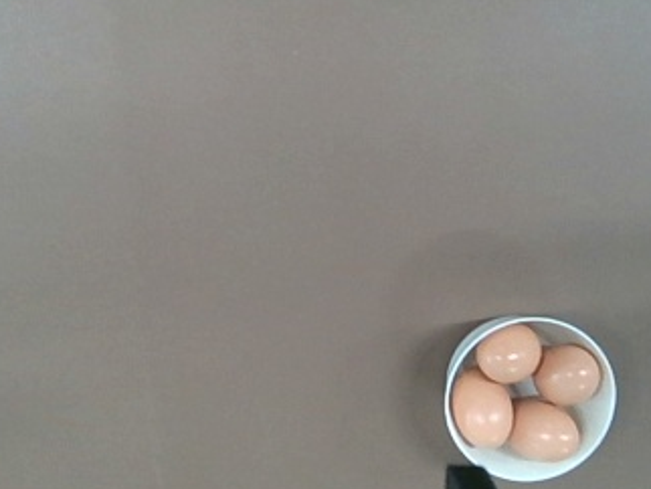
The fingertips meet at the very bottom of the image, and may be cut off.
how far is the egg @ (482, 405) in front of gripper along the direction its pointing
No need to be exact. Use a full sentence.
The approach depth from the fingertips to the egg @ (482, 405) is about 363 mm.
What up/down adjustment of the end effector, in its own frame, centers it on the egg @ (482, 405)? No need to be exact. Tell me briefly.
Move 127 mm down.
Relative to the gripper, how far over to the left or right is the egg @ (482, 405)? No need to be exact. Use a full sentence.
The TCP must translate sideways to align with the egg @ (482, 405), by 158 mm to the right.
